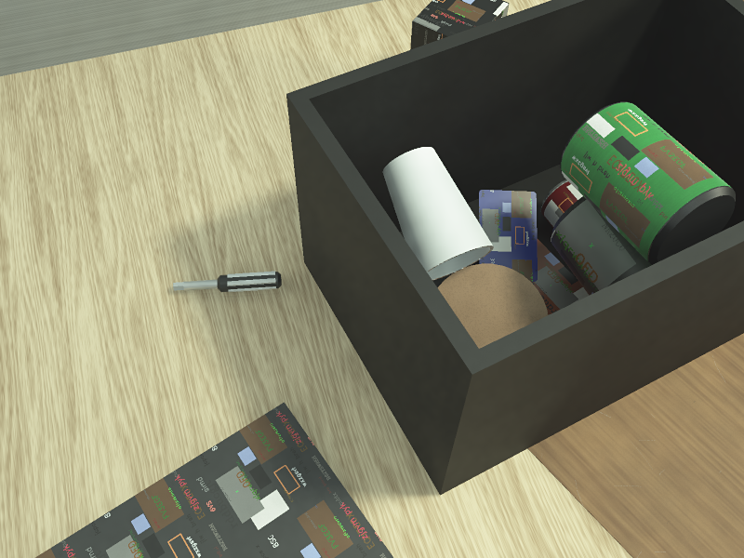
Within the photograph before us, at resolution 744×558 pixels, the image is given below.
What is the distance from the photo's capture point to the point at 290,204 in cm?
80.4

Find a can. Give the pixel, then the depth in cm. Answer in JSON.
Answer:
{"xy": [645, 182], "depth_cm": 53.7}

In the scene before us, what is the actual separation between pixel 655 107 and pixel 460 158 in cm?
20.8

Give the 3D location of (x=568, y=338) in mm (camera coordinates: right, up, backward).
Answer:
(123, -37, -488)

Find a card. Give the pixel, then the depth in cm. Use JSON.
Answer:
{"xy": [511, 230], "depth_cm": 72.6}

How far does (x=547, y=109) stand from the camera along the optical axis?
0.740m

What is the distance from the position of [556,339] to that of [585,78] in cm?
34.9

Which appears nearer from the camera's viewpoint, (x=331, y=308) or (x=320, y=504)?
(x=320, y=504)

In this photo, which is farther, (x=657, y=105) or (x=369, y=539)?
(x=657, y=105)

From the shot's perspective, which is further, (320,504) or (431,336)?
(320,504)

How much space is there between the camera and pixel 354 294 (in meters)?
0.631

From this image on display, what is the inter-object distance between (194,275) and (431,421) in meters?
0.301

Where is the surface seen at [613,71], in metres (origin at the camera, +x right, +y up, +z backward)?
(0.230, 0.198, -0.745)

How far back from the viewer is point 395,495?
639mm

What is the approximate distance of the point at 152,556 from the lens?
1.969 feet

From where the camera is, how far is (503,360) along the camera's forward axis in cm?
46.2

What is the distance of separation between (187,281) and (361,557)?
30.1 centimetres

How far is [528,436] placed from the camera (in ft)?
2.070

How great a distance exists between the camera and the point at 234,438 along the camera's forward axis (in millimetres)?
653
